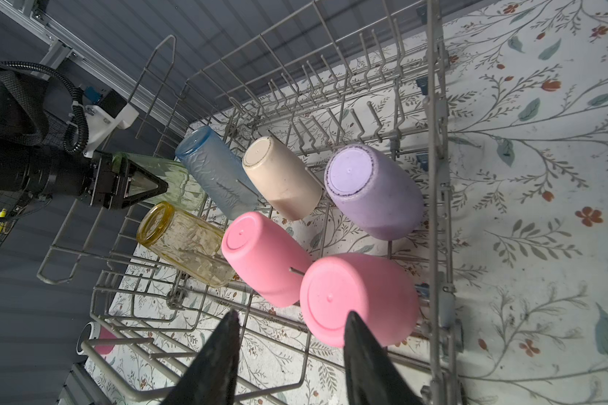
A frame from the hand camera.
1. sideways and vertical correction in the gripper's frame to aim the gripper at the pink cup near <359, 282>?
right 2.0 inches, then down 2.0 inches
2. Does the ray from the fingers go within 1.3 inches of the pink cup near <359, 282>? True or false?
false
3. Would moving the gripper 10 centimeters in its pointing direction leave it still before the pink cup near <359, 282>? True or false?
false
